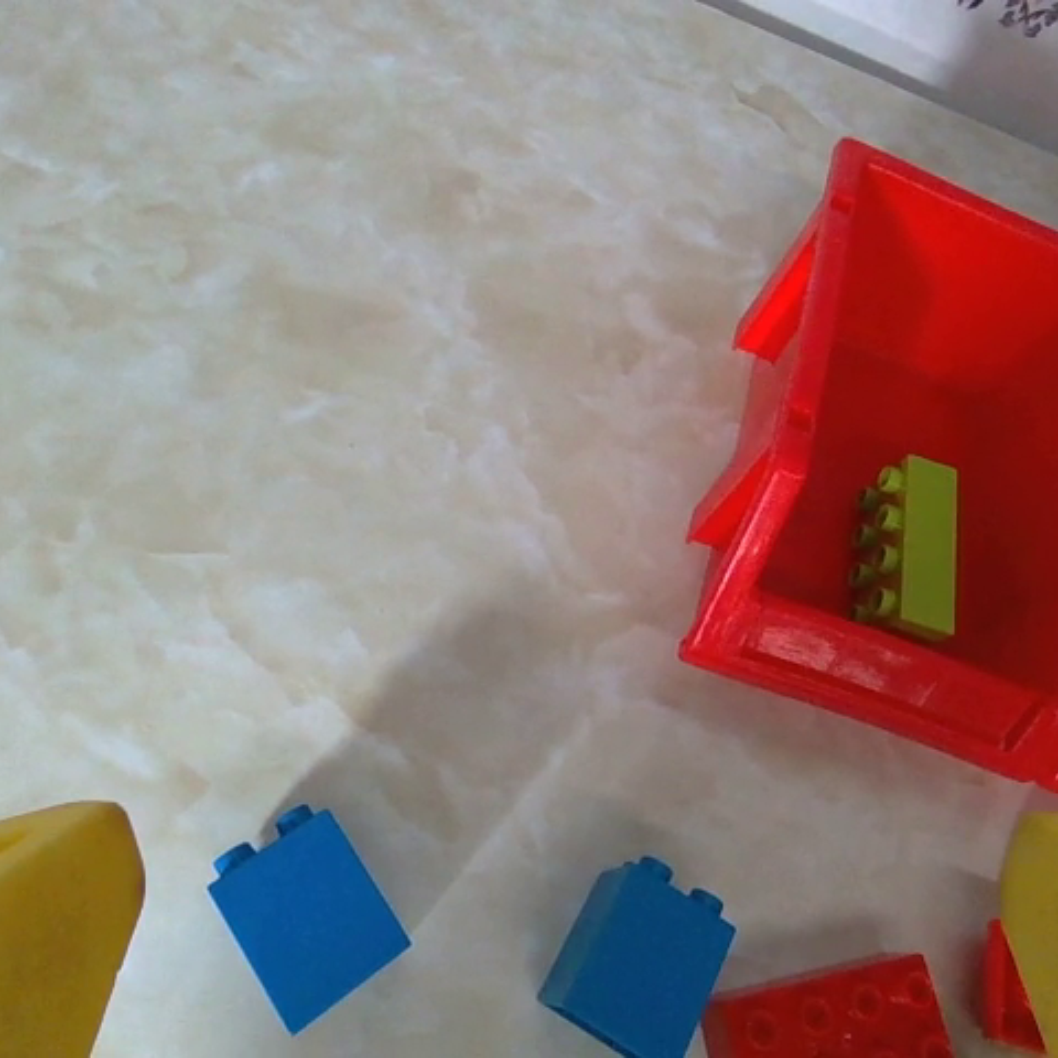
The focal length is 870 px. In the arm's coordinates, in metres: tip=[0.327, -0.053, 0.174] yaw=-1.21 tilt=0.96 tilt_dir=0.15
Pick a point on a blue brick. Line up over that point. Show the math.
Blue brick: pixel (309, 920)
Spot straight below the gripper: (413, 918)
Error right in the picture ≈ -0.024 m
Error up in the picture ≈ -0.001 m
Picture right, in the arm's axes = (cos(yaw), sin(yaw)) = (cos(-1.21), sin(-1.21)) = (0.353, -0.936)
Picture up, in the arm's axes = (-sin(yaw), cos(yaw)) = (0.936, 0.353)
Move = error right × picture right + error up × picture up = -0.024 × (0.353, -0.936) + (-0.001) × (0.936, 0.353) = (-0.009, 0.022) m
Target = tip + move = (0.327, -0.053) + (-0.009, 0.022) = (0.318, -0.031) m
Distance to move = √((-0.009)² + 0.022²) = 0.024 m
Lined up already (within 0.02 m)? 0.024 ≥ 0.02, so no
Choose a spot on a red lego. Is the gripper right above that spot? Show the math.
Red lego: pixel (873, 1008)
Spot straight below the gripper: (413, 918)
Error right in the picture ≈ 0.126 m
Error up in the picture ≈ -0.020 m
Picture right, in the arm's axes = (cos(yaw), sin(yaw)) = (cos(-1.21), sin(-1.21)) = (0.353, -0.936)
Picture up, in the arm's axes = (-sin(yaw), cos(yaw)) = (0.936, 0.353)
Move = error right × picture right + error up × picture up = 0.126 × (0.353, -0.936) + (-0.020) × (0.936, 0.353) = (0.026, -0.125) m
Target = tip + move = (0.327, -0.053) + (0.026, -0.125) = (0.353, -0.178) m
Distance to move = √(0.026² + (-0.125)²) = 0.128 m
Lined up (within 0.02 m)? 0.128 ≥ 0.02, so no
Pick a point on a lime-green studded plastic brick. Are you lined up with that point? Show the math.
Lime-green studded plastic brick: pixel (902, 574)
Spot straight below the gripper: (413, 918)
Error right in the picture ≈ 0.148 m
Error up in the picture ≈ 0.104 m
Picture right, in the arm's axes = (cos(yaw), sin(yaw)) = (cos(-1.21), sin(-1.21)) = (0.353, -0.936)
Picture up, in the arm's axes = (-sin(yaw), cos(yaw)) = (0.936, 0.353)
Move = error right × picture right + error up × picture up = 0.148 × (0.353, -0.936) + 0.104 × (0.936, 0.353) = (0.150, -0.102) m
Target = tip + move = (0.327, -0.053) + (0.150, -0.102) = (0.477, -0.155) m
Distance to move = √(0.150² + (-0.102)²) = 0.181 m
Lined up (within 0.02 m)? 0.181 ≥ 0.02, so no
